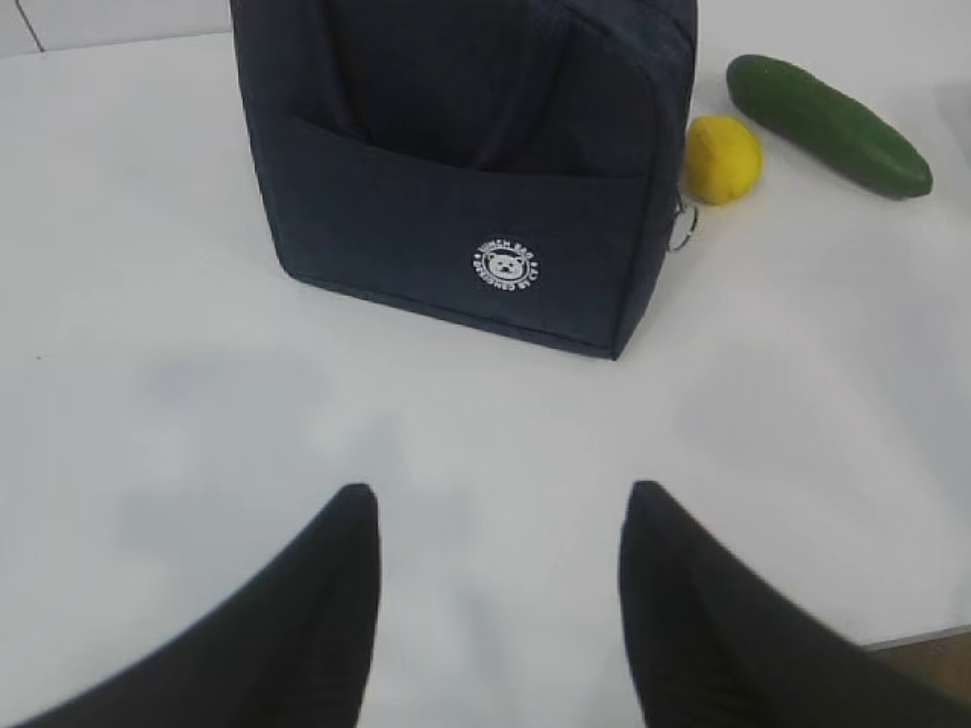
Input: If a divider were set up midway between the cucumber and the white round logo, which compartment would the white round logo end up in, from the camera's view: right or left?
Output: Left
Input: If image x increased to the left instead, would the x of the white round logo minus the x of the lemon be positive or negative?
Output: Positive
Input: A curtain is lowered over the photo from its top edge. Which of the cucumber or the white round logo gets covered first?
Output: The cucumber
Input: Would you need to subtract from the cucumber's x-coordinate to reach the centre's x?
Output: Yes
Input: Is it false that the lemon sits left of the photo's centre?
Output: Yes
